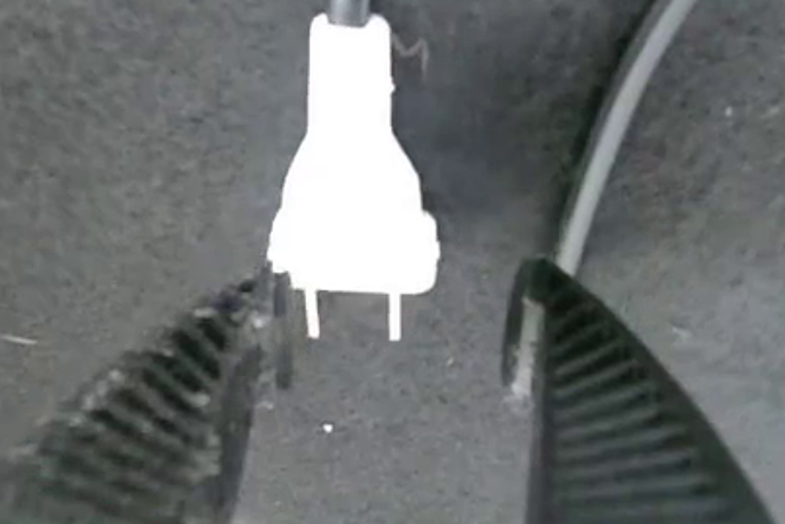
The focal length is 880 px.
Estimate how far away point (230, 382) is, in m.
0.106
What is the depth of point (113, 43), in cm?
11.2
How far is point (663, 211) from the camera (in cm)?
12.9
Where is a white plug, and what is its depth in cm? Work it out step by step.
Location: (351, 232)
Edges: (353, 290), (359, 27)
Apparent size = sqrt((359 - 353)^2 + (290 - 27)^2) = 263 px
True size: about 3.5 cm
Distance = focal length * true size / apparent size = 880 * 3.5 / 263 = 11.7 cm
